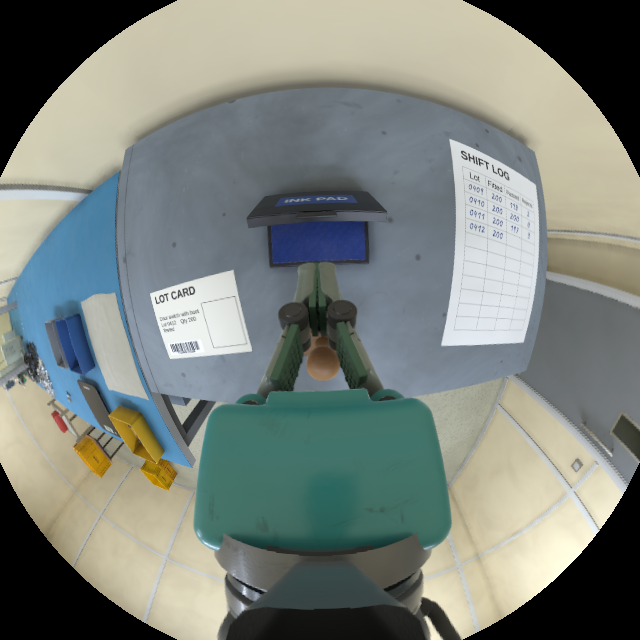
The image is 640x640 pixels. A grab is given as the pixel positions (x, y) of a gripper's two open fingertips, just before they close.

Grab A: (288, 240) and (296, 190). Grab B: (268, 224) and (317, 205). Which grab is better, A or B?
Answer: A

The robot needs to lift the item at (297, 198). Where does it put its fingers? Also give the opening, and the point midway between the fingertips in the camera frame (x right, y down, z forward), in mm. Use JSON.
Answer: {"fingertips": [[315, 189], [317, 238]], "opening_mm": 44, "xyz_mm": [-3, -91, 165]}

